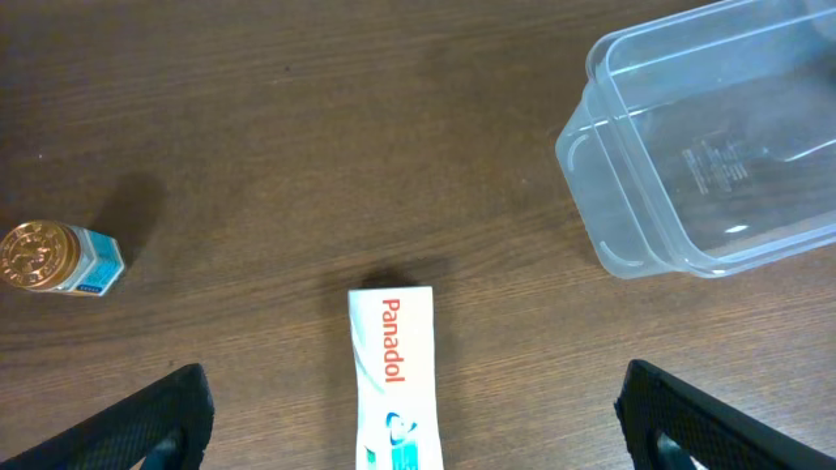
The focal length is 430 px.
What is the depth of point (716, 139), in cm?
30.9
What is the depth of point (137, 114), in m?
0.31
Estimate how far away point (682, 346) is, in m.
0.28
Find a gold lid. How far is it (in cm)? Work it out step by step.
Location: (39, 247)
Opposite edges: (39, 221), (39, 290)
Size in the image = 290 - 221 = 69 px
True size: about 3.8 cm
Distance = focal length * true size / size in the image = 430 * 3.8 / 69 = 23.7 cm
